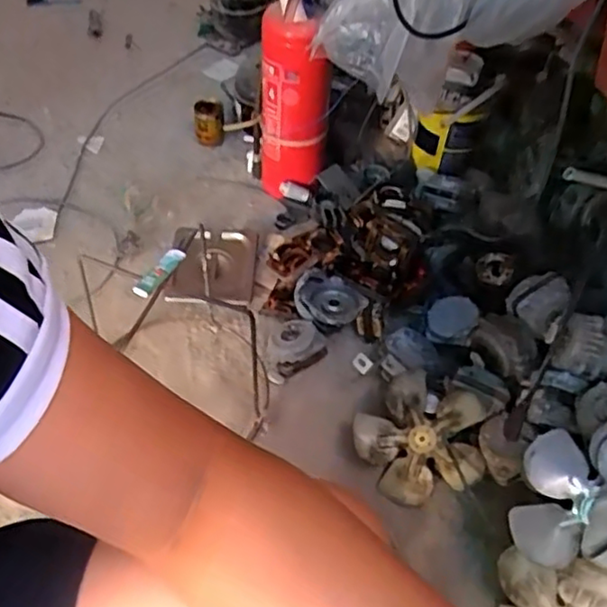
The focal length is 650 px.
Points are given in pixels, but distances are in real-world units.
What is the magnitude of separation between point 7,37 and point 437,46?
1.61 meters

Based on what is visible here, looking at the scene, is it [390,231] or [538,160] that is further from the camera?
[538,160]

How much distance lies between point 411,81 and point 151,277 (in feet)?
1.30

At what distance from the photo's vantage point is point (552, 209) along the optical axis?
1.21 metres

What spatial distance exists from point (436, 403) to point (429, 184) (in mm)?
522

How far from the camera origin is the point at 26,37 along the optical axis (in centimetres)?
181.6

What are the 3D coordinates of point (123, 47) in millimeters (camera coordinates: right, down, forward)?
(-477, -678, 1659)

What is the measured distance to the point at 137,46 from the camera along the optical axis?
1.64 meters

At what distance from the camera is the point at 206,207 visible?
1.29 m

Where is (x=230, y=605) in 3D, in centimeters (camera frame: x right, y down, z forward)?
(-3.5, 14.1, 30.6)

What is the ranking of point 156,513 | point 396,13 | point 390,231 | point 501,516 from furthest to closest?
point 390,231 → point 501,516 → point 396,13 → point 156,513

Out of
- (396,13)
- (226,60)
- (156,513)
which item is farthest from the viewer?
(226,60)

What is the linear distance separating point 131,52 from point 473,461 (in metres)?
1.33

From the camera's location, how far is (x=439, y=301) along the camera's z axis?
3.464 feet

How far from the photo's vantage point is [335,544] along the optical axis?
1.001ft

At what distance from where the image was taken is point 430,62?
735mm

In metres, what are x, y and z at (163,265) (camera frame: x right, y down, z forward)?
(-0.175, -0.048, 0.797)

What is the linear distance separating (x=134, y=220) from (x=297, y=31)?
1.490ft

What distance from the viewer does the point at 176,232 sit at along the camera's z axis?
4.032 feet

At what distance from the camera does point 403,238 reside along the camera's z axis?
1.07m

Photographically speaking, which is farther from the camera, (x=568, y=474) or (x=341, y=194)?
(x=341, y=194)

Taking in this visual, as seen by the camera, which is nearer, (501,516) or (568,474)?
(568,474)

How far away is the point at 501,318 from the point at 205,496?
0.77m
